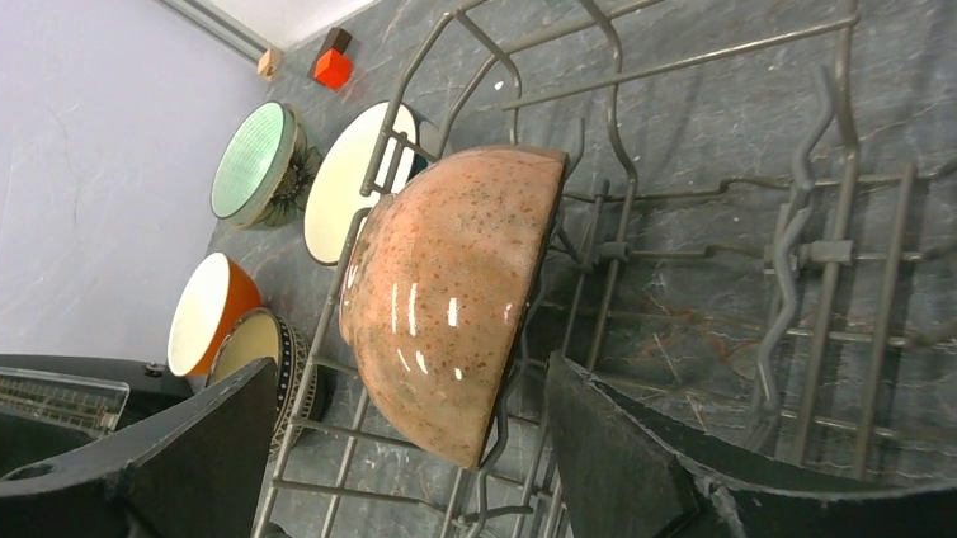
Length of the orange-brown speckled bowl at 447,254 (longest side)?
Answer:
10.1 centimeters
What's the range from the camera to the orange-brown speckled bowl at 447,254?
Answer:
16.9 centimeters
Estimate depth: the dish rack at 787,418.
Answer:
18.9 centimeters
